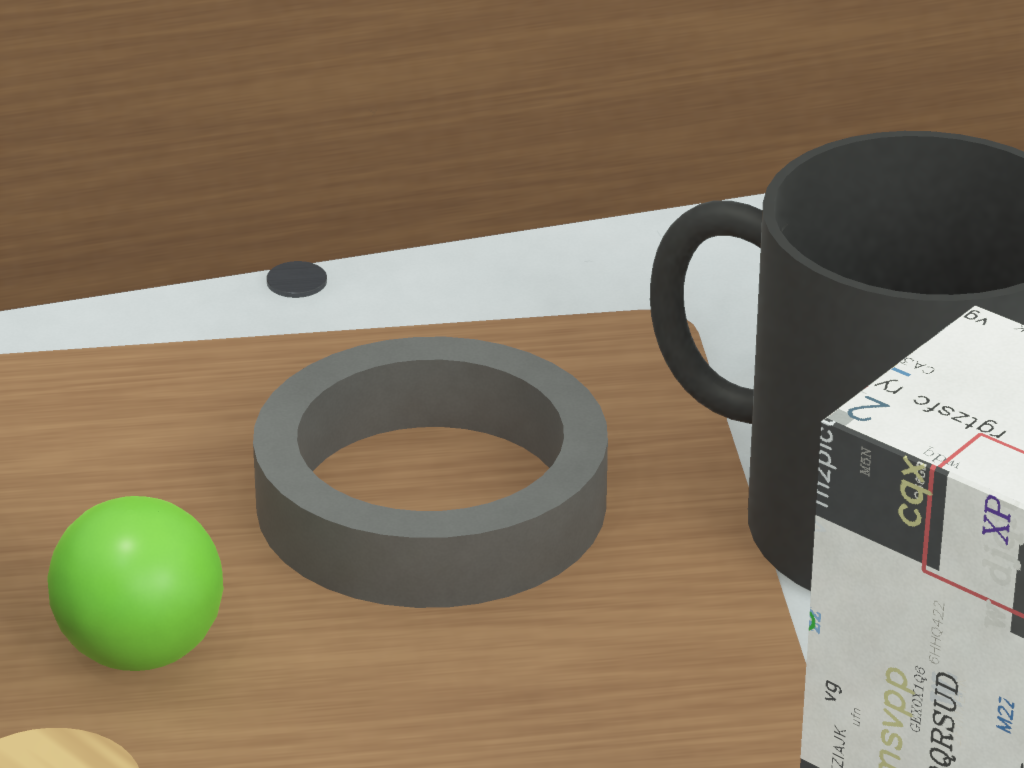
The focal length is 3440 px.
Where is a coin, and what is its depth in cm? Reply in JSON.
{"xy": [296, 279], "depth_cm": 109.2}
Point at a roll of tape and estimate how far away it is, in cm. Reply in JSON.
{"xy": [430, 541], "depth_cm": 93.7}
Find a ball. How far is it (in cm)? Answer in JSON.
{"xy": [135, 583], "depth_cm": 89.6}
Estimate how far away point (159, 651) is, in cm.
90.6
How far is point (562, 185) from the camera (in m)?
1.486
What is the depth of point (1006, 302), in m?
0.894
